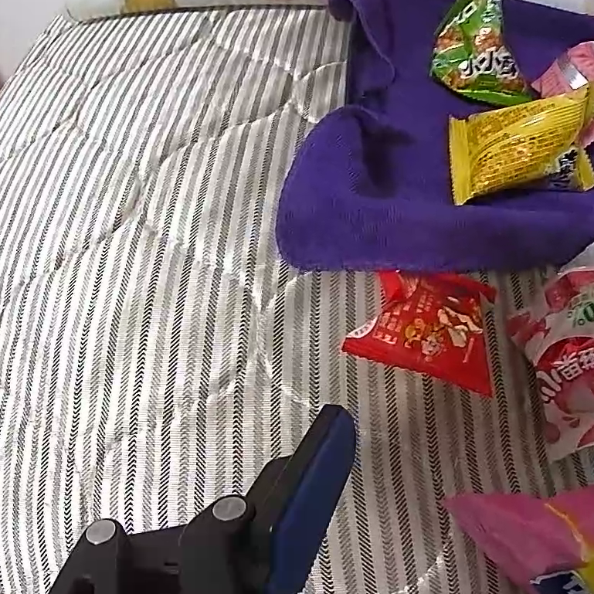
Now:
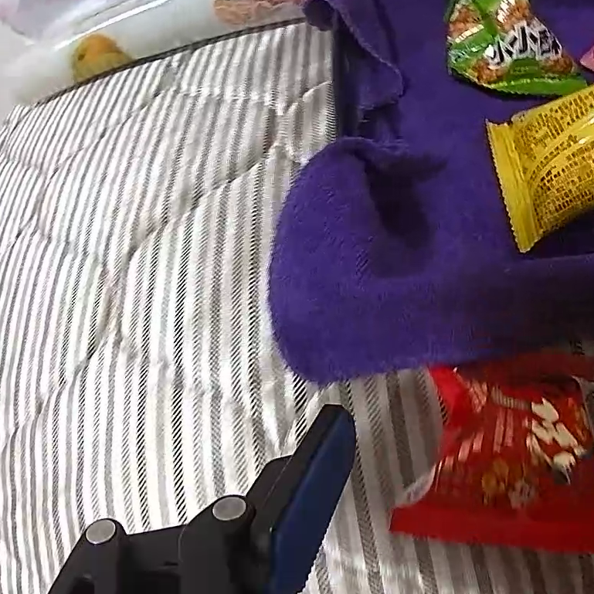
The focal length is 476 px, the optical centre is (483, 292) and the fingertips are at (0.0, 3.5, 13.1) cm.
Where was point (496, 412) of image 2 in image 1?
[421, 291]
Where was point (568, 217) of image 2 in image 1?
[493, 187]
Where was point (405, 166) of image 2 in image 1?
[388, 134]
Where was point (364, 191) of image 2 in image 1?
[359, 143]
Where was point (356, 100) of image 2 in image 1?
[359, 80]
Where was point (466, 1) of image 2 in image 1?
[454, 24]
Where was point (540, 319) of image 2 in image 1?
[462, 250]
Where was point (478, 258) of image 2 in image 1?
[428, 201]
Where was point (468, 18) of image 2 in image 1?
[453, 37]
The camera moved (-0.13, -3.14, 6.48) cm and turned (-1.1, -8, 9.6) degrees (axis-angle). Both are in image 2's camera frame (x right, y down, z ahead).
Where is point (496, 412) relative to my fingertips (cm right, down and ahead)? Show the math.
In image 1: (421, 291)
Lens distortion: small
With the camera's turn undone = (421, 291) rotated by (1.1, 8, -9.6) degrees = (487, 287)
Parallax in y = 287 - 412 = -125 px
Pixels from centre = 287 - 292 = -5 px
Depth = (focal length * move down - pixels from centre * move ahead) / parallax = (476 * (-3.14) - (-5) * 6.48) / (-125) = (-1494.64 - (-32.4)) / (-125) = -1462.24 / (-125) = 11.7 cm
Right of the camera = (x - centre x) * depth / focal length = (496 - 483) * 11.7 / 476 = 0.3 cm
Down from the camera = (y - centre y) * depth / focal length = (412 - 292) * 11.7 / 476 = 2.9 cm
From the fingertips = (right, down, depth) - fingertips = (0.3, 2.9, 11.7) - (0.0, 3.5, 13.1) = (0.3, -0.6, -1.4) cm
If I closed now, would that point be between the fingertips? yes
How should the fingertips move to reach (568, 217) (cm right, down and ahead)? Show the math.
In image 1: (493, 187)
Lens distortion: small
With the camera's turn undone = (493, 187) rotated by (1.1, 8, -9.6) degrees = (541, 170)
Parallax in y = 170 - 217 = -47 px
Pixels from centre = 170 - 292 = -122 px
Depth = (focal length * move down - pixels from centre * move ahead) / parallax = (476 * (-3.14) - (-122) * 6.48) / (-47) = (-1494.64 - (-790.56)) / (-47) = -704.08 / (-47) = 15.0 cm
Right of the camera = (x - centre x) * depth / focal length = (568 - 483) * 15.0 / 476 = 2.7 cm
Down from the camera = (y - centre y) * depth / focal length = (217 - 292) * 15.0 / 476 = -2.4 cm
From the fingertips = (right, down, depth) - fingertips = (2.7, -2.4, 15.0) - (0.0, 3.5, 13.1) = (2.7, -5.9, 1.9) cm
If I closed now, would that point be between the fingertips? no
